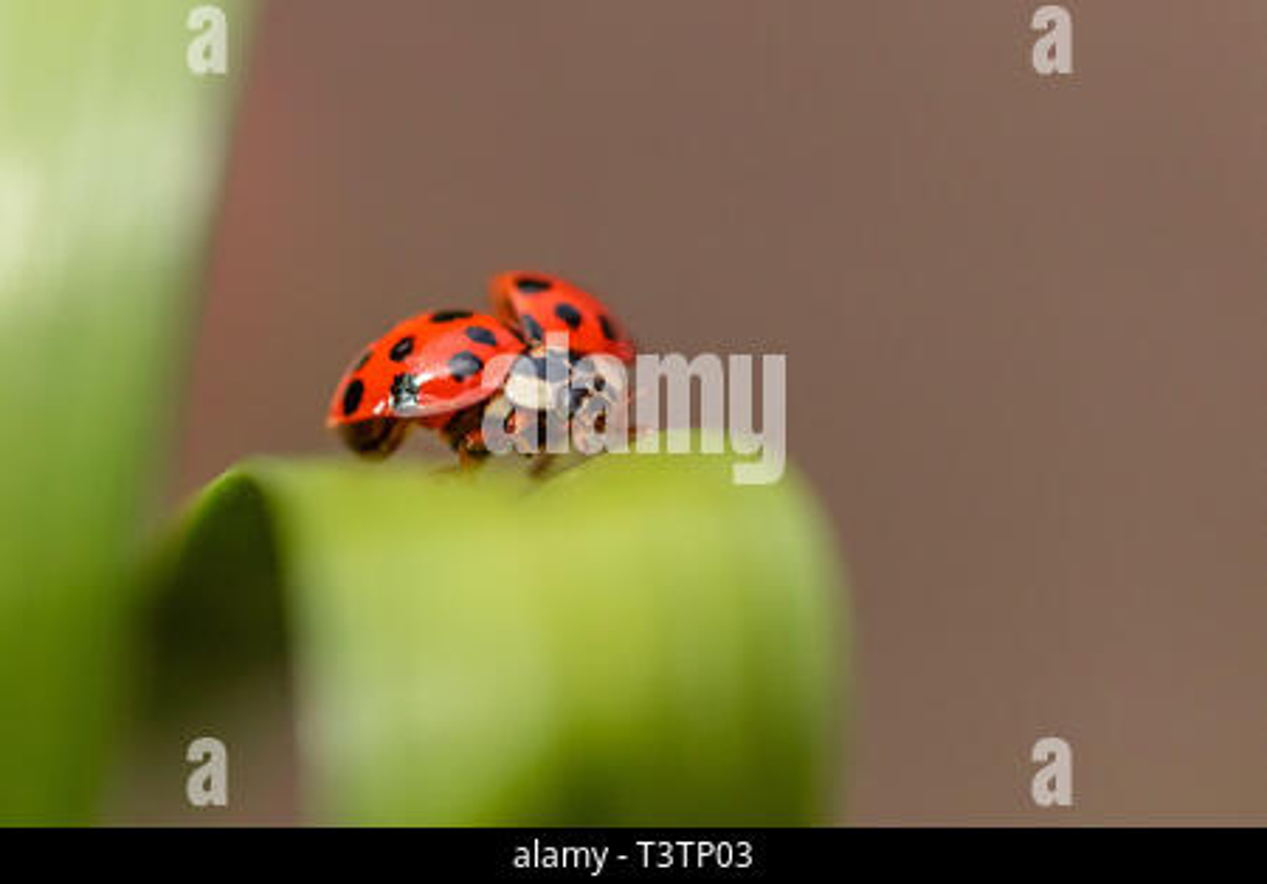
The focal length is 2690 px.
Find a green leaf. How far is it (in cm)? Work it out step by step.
Position in the image: (527, 637)
Endpoints: (161, 592), (837, 677)
Apparent size = √((837 - 161)² + (677 - 592)²) = 681 px
True size ≈ 1.8 cm
Distance from the camera = focal length · true size / apparent size = 2690 · 1.8 / 681 = 7.1 cm
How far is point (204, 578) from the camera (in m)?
0.08
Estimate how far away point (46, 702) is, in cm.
7.8
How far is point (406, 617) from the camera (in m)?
0.07
